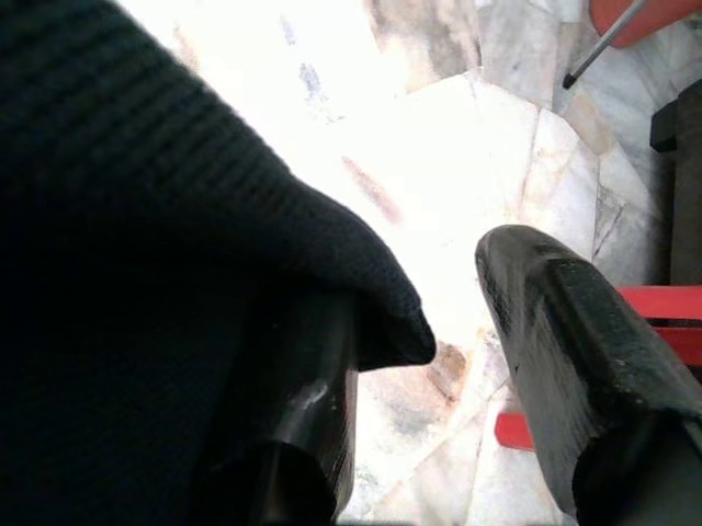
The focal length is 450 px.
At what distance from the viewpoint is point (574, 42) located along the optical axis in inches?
44.64

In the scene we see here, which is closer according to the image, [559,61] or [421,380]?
[421,380]

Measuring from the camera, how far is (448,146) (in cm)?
91.6

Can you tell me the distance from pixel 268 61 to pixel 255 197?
827mm

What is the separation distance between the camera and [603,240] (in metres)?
1.06

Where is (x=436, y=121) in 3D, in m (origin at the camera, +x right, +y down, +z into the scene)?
(0.173, -0.286, 0.914)

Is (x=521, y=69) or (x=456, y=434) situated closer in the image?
(x=456, y=434)

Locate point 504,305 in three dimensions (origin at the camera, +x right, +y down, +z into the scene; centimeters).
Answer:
(2.8, 0.8, 8.1)

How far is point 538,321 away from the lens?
0.221 feet

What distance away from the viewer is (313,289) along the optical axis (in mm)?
67

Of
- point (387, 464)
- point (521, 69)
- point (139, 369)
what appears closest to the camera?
point (139, 369)

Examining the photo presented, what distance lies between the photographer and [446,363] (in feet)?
2.76

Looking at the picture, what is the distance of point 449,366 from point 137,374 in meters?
0.83

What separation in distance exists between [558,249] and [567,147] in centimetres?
112.5

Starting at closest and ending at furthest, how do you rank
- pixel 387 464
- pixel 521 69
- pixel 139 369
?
pixel 139 369, pixel 387 464, pixel 521 69

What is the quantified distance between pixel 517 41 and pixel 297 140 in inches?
24.96

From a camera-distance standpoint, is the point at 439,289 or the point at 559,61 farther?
the point at 559,61

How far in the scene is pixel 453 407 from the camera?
0.83m

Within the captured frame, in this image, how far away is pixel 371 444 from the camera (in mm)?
754

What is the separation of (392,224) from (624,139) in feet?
2.49

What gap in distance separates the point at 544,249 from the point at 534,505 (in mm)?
1003

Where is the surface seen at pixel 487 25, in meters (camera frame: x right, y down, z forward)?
(0.312, -0.540, 1.017)

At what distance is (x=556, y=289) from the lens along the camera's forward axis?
65 millimetres
